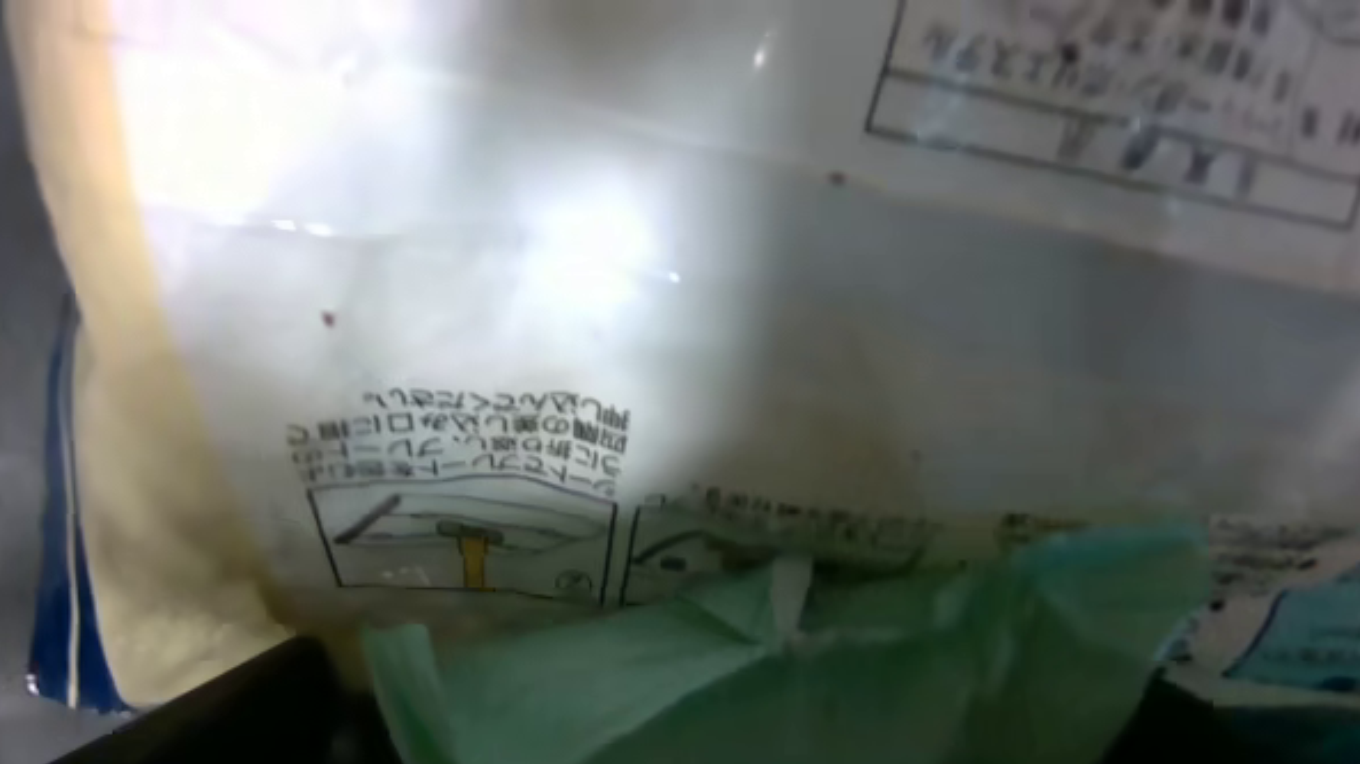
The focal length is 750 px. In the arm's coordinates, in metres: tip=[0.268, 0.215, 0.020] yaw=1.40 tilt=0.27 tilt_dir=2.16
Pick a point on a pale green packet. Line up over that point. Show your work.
Pale green packet: at (916, 698)
Spot straight below the gripper: (660, 678)
Offset right in the image ≈ 0.025 m
Offset up in the image ≈ 0.007 m, after correcting for the viewing angle (in raw pixels, the point is below the landing spot)
Image right, in the arm's axes = (cos(yaw), sin(yaw)) = (cos(1.40), sin(1.40)) = (0.170, 0.985)
Image up, in the arm's axes = (-sin(yaw), cos(yaw)) = (-0.985, 0.170)
Move = offset right × image right + offset up × image up = 0.025 × (0.170, 0.985) + 0.007 × (-0.985, 0.170) = (-0.003, 0.026) m
Target = tip + move = (0.268, 0.215) + (-0.003, 0.026) = (0.265, 0.241) m
Length of the move = √((-0.003)² + 0.026²) = 0.026 m
Lined up already (within 0.02 m)? 0.026 ≥ 0.02, so no
